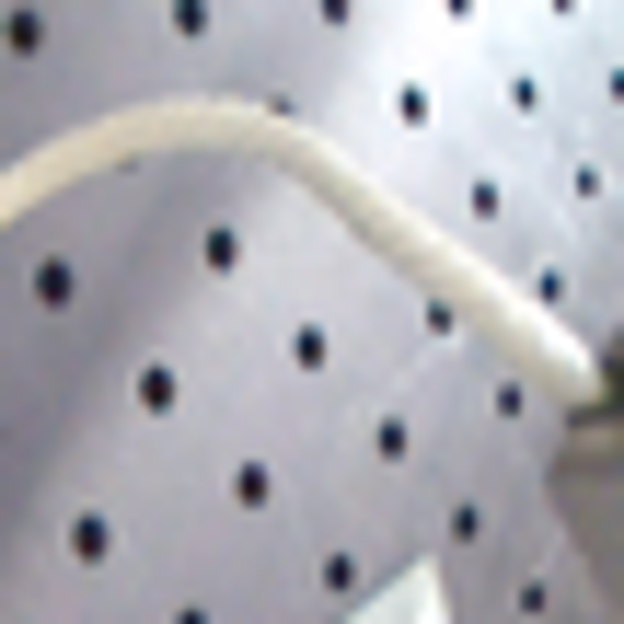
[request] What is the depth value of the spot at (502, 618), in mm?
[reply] ~266 millimeters
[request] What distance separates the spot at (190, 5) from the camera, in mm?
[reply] ~236 millimeters
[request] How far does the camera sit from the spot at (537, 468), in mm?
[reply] ~275 millimeters
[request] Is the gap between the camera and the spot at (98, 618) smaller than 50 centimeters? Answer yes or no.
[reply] yes
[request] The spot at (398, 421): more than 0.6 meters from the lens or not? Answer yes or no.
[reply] no
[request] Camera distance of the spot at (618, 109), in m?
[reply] ~0.30 meters
